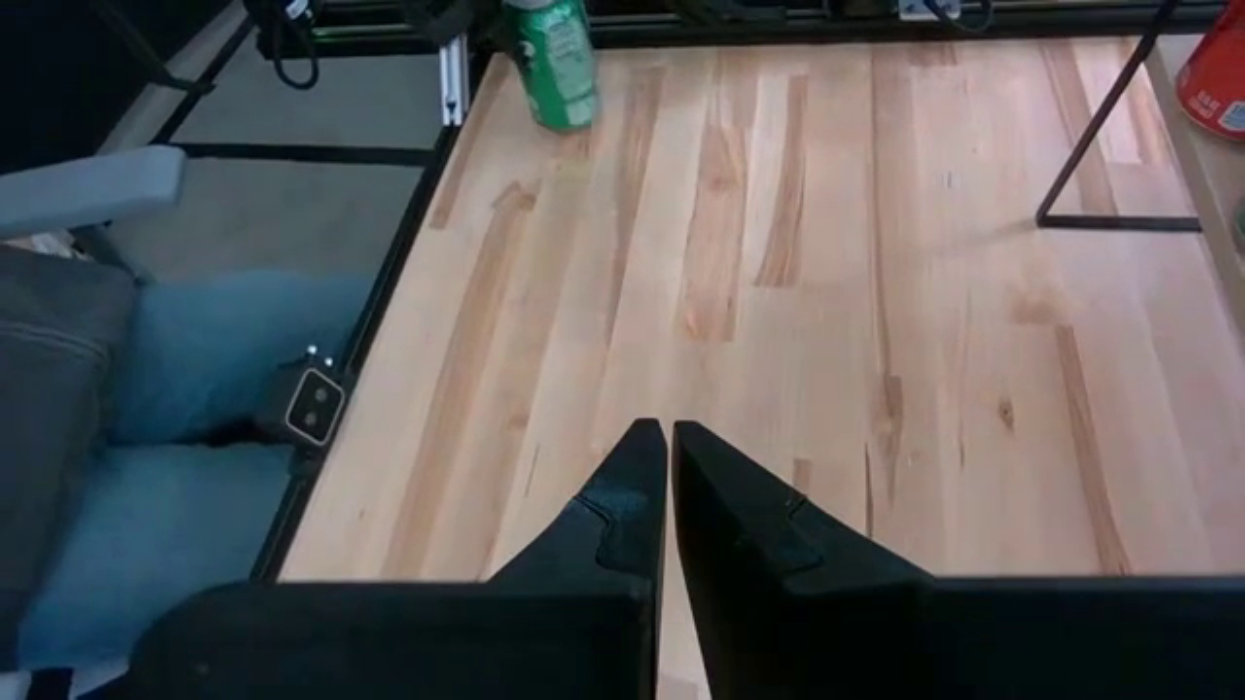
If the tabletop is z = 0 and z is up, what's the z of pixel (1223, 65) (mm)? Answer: It's 175 millimeters up.
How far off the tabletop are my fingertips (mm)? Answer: The tips are 286 millimeters up.
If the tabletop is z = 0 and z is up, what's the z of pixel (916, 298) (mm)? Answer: Its height is 0 millimeters.
